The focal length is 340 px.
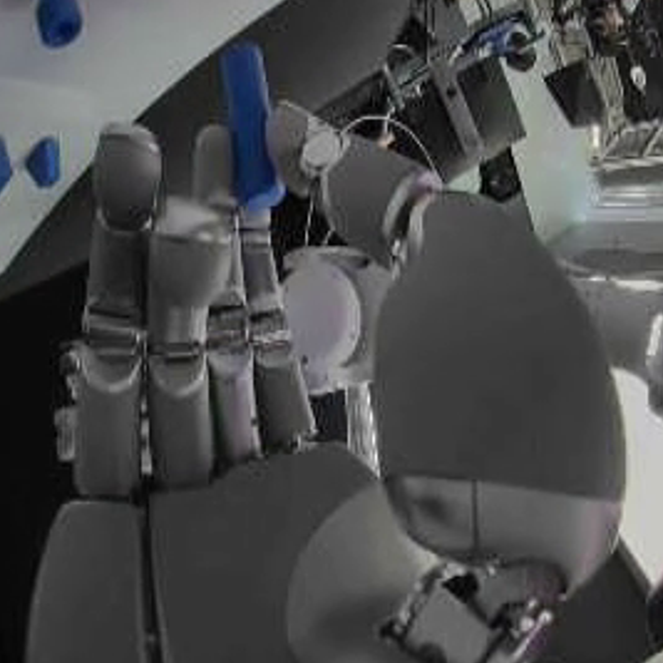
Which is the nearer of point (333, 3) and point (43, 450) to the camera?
point (333, 3)

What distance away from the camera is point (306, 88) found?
0.394 meters

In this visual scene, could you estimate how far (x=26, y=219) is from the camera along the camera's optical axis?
191mm

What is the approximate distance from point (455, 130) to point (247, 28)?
1.116 meters

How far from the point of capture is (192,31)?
137mm

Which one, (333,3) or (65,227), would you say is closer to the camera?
(333,3)

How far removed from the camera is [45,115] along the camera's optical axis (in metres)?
0.111

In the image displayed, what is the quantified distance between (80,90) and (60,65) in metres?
0.028

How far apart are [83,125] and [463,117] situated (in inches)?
46.80

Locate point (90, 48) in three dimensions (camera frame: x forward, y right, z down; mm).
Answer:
(97, -105, -92)

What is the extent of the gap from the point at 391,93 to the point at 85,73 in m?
1.068

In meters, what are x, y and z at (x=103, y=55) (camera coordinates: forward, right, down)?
(0.107, -0.106, -0.096)

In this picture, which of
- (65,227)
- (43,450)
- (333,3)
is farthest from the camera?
(43,450)

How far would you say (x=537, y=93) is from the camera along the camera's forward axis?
2.426 metres

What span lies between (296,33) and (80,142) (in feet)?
0.591

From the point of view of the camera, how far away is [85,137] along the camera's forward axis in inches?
6.31

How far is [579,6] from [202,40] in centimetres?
256.4

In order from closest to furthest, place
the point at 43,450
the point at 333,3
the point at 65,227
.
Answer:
the point at 333,3 → the point at 65,227 → the point at 43,450

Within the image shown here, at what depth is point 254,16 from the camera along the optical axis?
0.162 m

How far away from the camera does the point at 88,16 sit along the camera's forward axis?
0.262 ft

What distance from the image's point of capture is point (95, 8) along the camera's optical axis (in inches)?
3.12

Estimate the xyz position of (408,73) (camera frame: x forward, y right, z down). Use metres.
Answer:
(1.001, 0.281, -0.717)
